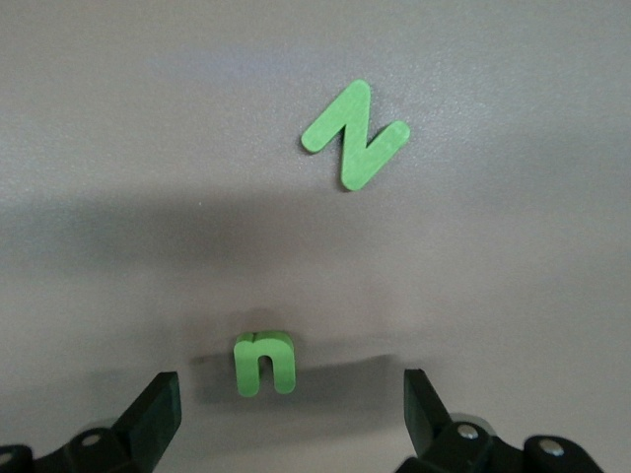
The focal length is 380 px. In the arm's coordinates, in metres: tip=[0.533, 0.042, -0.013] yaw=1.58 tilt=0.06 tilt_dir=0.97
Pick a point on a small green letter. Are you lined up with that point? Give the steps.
Small green letter: at (274, 345)
Going straight down, the gripper lands at: (292, 376)
Error right in the image ~ -0.006 m
Error up in the image ~ 0.021 m
Image right, in the arm's axes = (cos(yaw), sin(yaw)) = (cos(1.58), sin(1.58)) = (-0.009, 1.000)
Image up, in the arm's axes = (-sin(yaw), cos(yaw)) = (-1.000, -0.009)
Move = error right * image right + error up * image up = -0.006 * (-0.009, 1.000) + 0.021 * (-1.000, -0.009) = (-0.021, -0.006) m
Target = tip + move = (0.533, 0.042) + (-0.021, -0.006) = (0.512, 0.036) m
Length of the move = sqrt((-0.021)**2 + (-0.006)**2) = 0.022 m
Lined up (within 0.02 m)? 0.022 >= 0.02, so no
